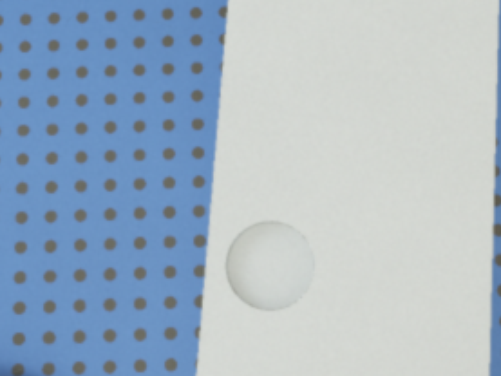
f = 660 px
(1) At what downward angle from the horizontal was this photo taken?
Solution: 81°.
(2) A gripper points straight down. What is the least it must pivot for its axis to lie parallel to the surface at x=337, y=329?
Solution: 90°.
